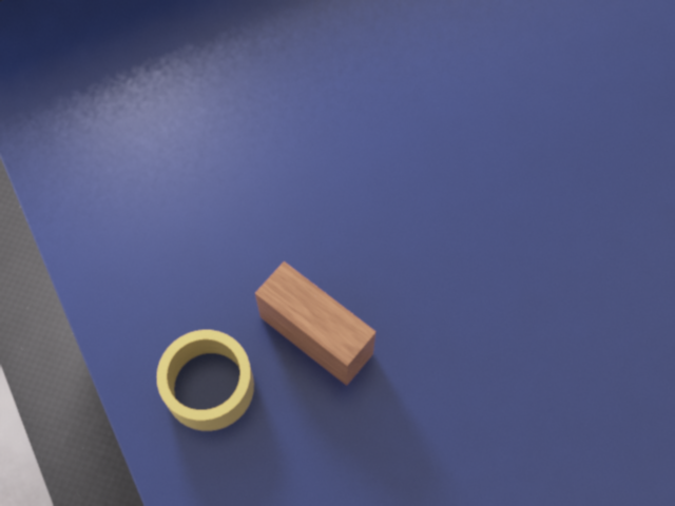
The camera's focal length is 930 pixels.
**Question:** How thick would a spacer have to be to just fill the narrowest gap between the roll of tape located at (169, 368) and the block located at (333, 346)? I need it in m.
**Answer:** 0.047 metres

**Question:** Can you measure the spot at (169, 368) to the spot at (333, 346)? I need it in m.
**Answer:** 0.175 metres

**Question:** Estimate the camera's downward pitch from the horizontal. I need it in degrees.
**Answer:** 66 degrees

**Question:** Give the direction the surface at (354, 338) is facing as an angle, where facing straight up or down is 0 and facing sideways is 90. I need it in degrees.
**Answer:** 0 degrees

